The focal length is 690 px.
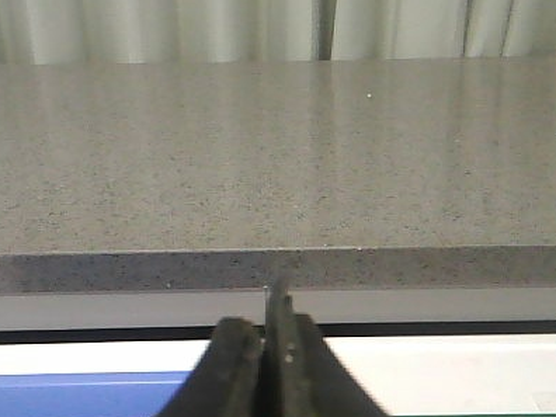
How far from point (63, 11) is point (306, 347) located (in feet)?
3.805

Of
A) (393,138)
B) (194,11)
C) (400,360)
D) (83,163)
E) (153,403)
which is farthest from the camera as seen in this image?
(194,11)

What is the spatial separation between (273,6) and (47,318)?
0.733 meters

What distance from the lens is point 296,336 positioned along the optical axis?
10.6 centimetres

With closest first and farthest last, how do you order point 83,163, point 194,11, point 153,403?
point 153,403 → point 83,163 → point 194,11

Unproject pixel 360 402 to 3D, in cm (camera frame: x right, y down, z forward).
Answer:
(1.0, 2.5, 8.8)

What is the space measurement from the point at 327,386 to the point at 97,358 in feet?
1.802

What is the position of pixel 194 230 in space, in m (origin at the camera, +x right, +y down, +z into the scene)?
(-0.076, 0.020, 0.622)

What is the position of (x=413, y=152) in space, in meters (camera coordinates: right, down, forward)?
(0.157, -0.065, 0.800)

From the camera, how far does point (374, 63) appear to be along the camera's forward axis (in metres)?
1.171

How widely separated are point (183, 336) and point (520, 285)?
30.7cm

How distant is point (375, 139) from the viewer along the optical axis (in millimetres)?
840

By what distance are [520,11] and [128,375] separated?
0.938 metres

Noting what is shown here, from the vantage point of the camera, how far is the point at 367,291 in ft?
2.026

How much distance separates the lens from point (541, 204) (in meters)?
0.667

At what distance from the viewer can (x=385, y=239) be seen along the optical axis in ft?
1.998

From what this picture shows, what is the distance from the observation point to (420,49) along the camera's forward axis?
1.196 meters

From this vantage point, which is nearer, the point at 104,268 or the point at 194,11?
the point at 104,268

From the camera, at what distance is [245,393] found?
0.094 meters

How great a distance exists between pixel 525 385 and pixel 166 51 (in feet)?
2.788

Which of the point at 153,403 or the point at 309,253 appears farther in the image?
the point at 309,253

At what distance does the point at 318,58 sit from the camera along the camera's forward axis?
3.948 ft

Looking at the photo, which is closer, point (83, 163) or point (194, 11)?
point (83, 163)
